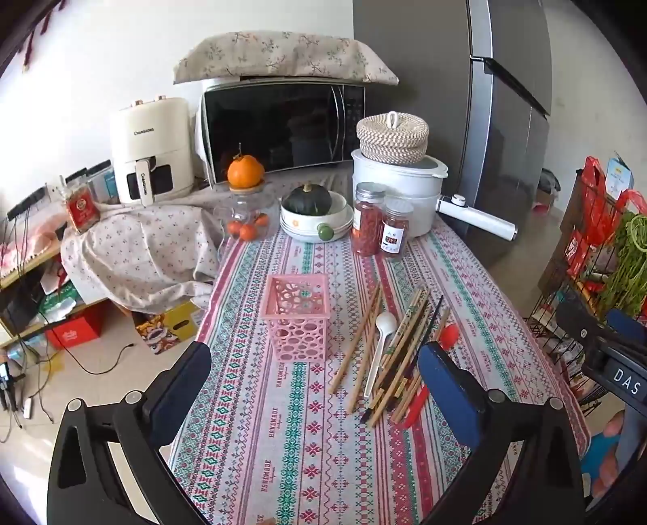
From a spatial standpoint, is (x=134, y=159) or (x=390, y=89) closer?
(x=134, y=159)

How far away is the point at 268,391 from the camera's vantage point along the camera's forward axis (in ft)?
0.953

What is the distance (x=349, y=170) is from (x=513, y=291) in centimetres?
89.8

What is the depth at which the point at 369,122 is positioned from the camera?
479mm

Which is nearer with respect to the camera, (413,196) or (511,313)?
(511,313)

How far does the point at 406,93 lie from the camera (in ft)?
2.034

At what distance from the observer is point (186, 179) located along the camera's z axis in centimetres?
58.2

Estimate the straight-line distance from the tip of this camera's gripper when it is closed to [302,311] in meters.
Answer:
0.225

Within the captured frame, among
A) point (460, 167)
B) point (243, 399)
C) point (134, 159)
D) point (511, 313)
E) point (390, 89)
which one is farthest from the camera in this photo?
point (390, 89)

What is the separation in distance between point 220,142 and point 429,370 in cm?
60.6

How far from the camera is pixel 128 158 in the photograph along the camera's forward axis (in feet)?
1.455

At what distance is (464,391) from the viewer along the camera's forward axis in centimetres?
6.8

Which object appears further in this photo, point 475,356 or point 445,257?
point 445,257

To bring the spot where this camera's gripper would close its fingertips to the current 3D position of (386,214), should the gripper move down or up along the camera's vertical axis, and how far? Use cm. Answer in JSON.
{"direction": "up", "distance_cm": 14.6}

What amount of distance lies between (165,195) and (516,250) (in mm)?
1674

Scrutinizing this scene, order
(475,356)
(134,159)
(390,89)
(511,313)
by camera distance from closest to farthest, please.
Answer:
(475,356) → (511,313) → (134,159) → (390,89)

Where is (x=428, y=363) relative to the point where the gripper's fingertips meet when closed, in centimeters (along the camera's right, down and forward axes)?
(5.0, 0.6, -3.3)

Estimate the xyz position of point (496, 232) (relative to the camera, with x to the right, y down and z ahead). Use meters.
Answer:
(0.411, -0.092, 0.453)

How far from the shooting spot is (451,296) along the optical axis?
1.380 ft

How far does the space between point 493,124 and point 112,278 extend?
111.8 centimetres

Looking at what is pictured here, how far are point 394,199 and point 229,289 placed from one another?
0.365m

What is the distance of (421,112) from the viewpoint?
61.1cm

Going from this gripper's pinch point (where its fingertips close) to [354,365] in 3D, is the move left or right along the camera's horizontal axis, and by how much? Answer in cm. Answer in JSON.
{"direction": "right", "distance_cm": 5.3}

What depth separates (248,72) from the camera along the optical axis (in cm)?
40.4

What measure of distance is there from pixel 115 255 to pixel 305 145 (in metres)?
0.598

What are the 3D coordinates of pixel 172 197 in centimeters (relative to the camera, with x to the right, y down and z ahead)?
(-38.4, -20.2, 56.4)

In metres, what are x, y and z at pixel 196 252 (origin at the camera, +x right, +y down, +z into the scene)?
(-0.331, -0.056, 0.630)
